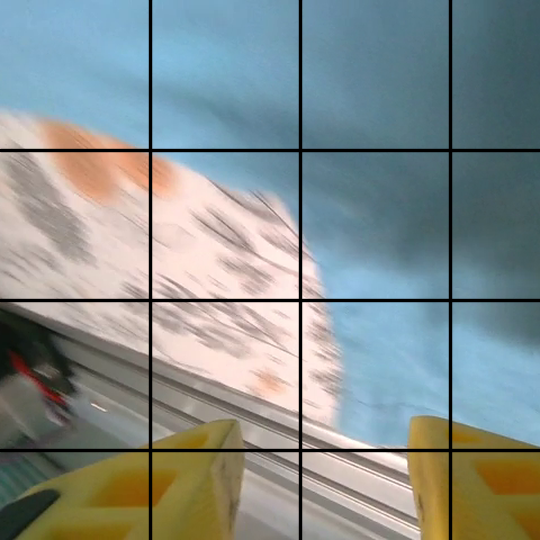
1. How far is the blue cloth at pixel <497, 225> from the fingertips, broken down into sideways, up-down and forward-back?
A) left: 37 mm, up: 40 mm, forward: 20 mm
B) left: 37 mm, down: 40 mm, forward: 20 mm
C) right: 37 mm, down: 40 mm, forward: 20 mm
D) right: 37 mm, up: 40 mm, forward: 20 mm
D
